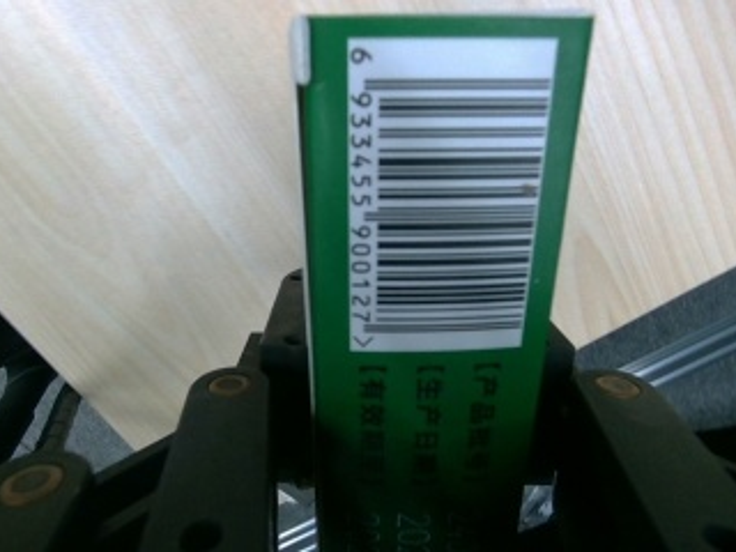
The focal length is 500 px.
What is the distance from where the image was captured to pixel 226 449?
61 millimetres

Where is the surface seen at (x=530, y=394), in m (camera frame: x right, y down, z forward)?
(0.023, 0.017, 0.071)

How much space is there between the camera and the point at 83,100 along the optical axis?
0.198 meters

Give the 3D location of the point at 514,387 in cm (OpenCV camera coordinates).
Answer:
(2.0, 1.5, 7.0)

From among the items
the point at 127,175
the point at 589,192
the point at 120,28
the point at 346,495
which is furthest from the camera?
the point at 589,192

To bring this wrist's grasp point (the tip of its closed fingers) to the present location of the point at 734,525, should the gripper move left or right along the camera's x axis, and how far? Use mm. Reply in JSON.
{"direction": "right", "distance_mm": 32}

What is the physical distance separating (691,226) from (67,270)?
0.294m

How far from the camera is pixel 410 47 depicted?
0.171ft

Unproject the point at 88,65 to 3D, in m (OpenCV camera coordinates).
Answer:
(-0.111, -0.084, 0.194)

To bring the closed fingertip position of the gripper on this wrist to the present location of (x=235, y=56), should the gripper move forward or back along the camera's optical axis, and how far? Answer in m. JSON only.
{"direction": "forward", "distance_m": 0.085}

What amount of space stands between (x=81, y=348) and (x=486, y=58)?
0.245m

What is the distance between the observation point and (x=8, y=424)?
1.298 feet

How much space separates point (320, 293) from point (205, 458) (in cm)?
2.4

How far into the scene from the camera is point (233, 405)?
71mm

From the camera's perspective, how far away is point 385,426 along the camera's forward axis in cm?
7.0

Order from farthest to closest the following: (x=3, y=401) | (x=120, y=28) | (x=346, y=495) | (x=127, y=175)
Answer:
(x=3, y=401) → (x=127, y=175) → (x=120, y=28) → (x=346, y=495)

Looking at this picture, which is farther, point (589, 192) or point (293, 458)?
point (589, 192)

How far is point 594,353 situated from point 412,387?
1111 mm

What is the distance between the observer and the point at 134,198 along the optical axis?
214 millimetres

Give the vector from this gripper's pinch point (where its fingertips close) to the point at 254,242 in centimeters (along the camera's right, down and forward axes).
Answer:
(-5.7, -2.2, 11.4)

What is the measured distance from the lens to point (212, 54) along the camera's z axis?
197 millimetres

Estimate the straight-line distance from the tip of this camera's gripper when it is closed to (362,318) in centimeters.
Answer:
4.9

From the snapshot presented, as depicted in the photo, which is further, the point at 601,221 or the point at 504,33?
the point at 601,221

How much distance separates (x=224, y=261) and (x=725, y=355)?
3.932 feet

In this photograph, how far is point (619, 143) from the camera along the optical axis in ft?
0.742

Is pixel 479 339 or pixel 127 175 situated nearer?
pixel 479 339
